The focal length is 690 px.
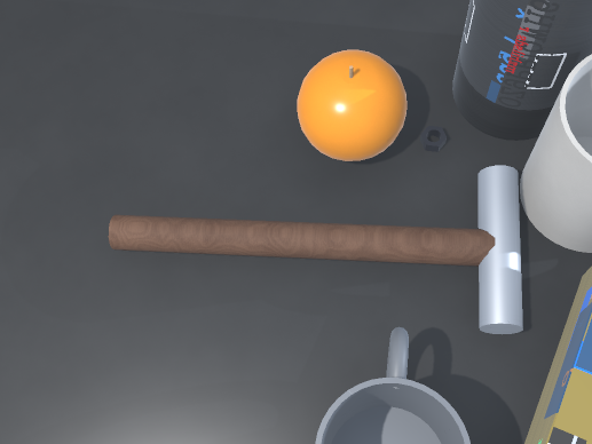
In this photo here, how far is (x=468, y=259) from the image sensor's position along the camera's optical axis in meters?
0.454

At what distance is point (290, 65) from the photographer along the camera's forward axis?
0.549m

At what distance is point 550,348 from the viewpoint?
0.445 m

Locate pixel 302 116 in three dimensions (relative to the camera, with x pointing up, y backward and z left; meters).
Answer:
(0.071, -0.475, -0.005)

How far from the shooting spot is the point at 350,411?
0.411 metres

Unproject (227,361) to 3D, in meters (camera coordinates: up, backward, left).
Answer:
(-0.093, -0.460, 0.046)

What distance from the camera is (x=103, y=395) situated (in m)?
0.457

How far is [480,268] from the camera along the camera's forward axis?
1.491 feet

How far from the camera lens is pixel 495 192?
18.27 inches

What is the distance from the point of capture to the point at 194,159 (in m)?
0.523

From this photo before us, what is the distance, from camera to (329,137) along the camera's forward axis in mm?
465
